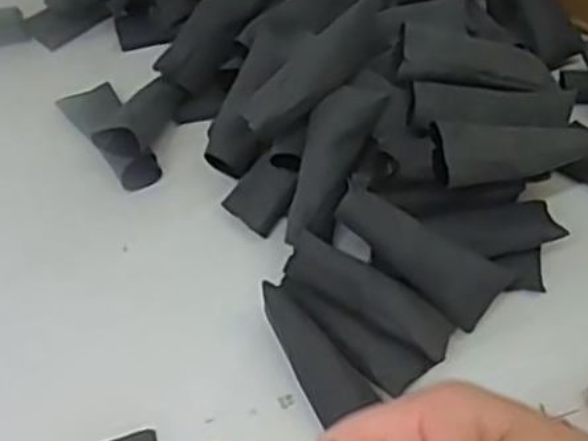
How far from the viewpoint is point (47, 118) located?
2.071 feet

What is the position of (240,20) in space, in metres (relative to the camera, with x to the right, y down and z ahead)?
(-0.039, -0.146, 0.614)

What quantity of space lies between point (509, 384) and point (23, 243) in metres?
0.33

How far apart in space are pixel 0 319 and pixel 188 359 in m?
0.12

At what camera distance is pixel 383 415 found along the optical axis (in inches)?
8.85

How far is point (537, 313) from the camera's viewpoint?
49.2cm

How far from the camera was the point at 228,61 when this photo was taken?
618mm

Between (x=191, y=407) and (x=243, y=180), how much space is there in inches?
6.28

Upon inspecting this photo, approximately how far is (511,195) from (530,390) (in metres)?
0.12

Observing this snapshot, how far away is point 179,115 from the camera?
633mm

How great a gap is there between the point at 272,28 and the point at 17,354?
0.28m

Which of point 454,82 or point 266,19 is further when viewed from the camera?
point 266,19

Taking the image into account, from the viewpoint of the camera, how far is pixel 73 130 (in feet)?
2.04

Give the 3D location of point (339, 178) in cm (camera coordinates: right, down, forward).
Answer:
(2.8, -2.6, 50.8)

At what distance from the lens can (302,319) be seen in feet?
1.55

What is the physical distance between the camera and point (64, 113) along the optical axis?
0.64m

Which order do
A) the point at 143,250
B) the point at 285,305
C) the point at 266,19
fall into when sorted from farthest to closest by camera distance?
1. the point at 266,19
2. the point at 143,250
3. the point at 285,305

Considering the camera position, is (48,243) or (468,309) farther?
(48,243)

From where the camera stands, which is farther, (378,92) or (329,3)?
(329,3)

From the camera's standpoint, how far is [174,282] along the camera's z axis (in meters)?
0.54

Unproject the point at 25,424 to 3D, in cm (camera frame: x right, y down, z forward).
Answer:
(-15.0, 11.5, 47.8)

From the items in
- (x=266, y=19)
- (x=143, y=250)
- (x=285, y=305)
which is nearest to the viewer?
(x=285, y=305)

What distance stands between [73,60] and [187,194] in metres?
0.17
